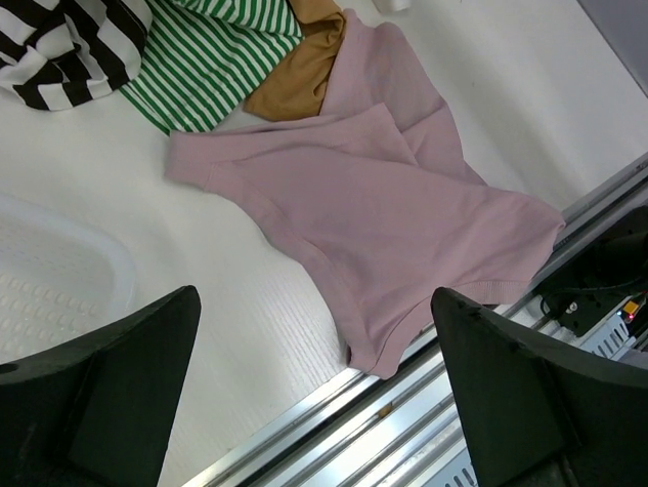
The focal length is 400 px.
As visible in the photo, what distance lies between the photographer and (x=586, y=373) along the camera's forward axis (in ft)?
0.23

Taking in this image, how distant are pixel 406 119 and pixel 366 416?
0.30 metres

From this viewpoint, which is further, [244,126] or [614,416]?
[244,126]

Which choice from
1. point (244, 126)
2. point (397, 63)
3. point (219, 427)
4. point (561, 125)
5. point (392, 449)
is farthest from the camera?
point (561, 125)

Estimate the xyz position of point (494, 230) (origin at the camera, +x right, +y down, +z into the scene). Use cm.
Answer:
(17.1, -1.3, 39.8)

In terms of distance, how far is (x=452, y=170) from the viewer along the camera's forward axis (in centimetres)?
42.2

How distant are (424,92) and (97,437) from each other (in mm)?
442

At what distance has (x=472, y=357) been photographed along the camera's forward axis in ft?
0.37

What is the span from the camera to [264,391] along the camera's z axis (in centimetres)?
35.3

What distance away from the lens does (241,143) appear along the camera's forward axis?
38.7 cm

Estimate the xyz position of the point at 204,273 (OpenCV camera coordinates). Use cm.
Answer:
(-11.0, 2.7, 36.6)

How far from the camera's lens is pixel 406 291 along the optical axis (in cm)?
39.3

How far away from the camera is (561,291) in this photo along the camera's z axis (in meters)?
0.43

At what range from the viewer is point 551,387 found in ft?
0.24

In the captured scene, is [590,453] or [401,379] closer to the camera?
[590,453]

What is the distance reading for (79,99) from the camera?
1.218 feet

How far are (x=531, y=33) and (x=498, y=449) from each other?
59.5cm

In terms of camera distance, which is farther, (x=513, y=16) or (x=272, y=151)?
(x=513, y=16)

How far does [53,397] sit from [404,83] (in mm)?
451

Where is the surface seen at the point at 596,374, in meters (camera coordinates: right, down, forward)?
(0.049, 0.023, 0.070)

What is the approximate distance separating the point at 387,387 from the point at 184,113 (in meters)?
0.32

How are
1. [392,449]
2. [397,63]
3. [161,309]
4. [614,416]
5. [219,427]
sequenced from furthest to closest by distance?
1. [397,63]
2. [392,449]
3. [219,427]
4. [161,309]
5. [614,416]

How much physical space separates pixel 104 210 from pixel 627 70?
0.69 m
